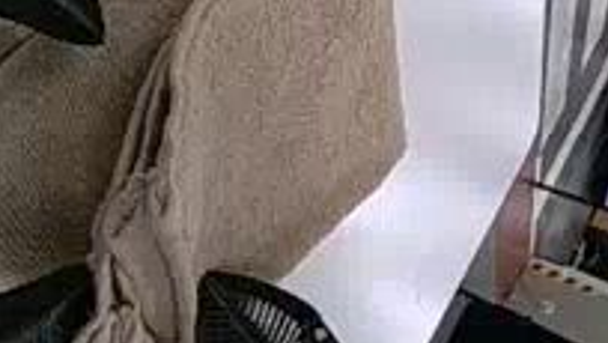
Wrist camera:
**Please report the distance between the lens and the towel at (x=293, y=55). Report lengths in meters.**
0.250 m.

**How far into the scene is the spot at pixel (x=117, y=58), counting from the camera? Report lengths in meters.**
0.205 m.

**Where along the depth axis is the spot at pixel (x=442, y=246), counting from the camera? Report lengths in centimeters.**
69.2 cm.

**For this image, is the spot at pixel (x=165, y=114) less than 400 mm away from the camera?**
Yes.

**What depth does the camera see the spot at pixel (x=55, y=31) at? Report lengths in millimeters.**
179 mm.

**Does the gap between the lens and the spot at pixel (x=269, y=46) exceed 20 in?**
No.

